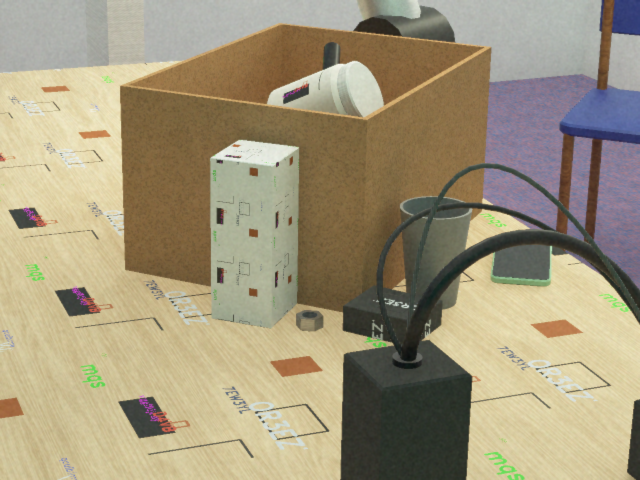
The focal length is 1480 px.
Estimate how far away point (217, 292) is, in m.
1.573
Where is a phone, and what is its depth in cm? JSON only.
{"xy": [522, 265], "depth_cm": 173.3}
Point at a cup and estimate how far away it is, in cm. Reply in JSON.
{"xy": [437, 244], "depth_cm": 158.5}
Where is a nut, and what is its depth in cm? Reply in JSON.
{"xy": [309, 320], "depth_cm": 155.5}
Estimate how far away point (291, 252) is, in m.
1.590
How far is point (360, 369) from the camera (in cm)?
111.0
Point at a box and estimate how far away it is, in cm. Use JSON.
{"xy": [254, 232], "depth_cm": 153.4}
